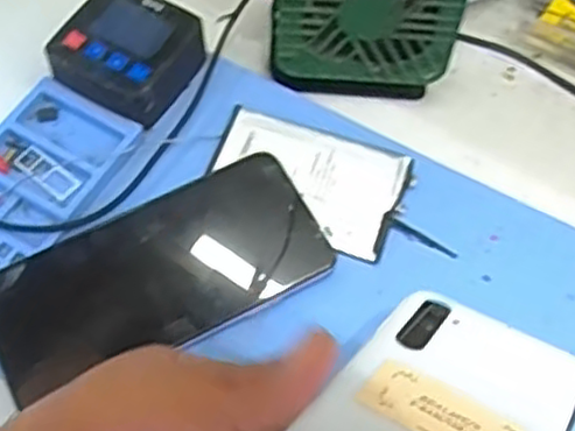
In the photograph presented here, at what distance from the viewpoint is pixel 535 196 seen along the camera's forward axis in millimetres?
439

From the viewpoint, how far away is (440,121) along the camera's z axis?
46.3 cm

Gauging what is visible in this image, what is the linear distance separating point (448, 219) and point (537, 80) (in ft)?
0.397

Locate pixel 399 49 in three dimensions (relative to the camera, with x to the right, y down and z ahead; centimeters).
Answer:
(6.1, -9.0, 43.1)

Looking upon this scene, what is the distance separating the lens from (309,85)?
465 millimetres

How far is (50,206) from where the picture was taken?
40.9 centimetres

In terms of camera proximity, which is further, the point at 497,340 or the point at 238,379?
the point at 497,340

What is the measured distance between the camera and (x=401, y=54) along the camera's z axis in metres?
0.432

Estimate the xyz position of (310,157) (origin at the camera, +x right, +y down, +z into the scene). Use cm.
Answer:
(1.3, -3.1, 42.8)

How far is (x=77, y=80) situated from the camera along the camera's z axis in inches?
16.87

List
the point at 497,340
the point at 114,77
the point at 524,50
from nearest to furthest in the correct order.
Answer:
1. the point at 497,340
2. the point at 114,77
3. the point at 524,50

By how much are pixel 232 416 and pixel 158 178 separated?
0.759 ft

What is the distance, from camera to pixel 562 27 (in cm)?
48.0

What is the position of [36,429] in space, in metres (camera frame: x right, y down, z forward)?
(-0.068, 0.058, 0.210)

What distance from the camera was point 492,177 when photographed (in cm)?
44.4

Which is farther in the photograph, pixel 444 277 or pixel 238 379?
pixel 444 277

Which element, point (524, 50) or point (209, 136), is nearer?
point (209, 136)

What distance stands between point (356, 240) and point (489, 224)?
7.3cm

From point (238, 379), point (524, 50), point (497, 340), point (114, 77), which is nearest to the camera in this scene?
point (238, 379)

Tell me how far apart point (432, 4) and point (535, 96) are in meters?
0.106

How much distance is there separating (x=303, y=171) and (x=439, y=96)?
10.7 cm

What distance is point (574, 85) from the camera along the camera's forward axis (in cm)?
47.8

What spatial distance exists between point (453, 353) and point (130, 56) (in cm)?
24.4
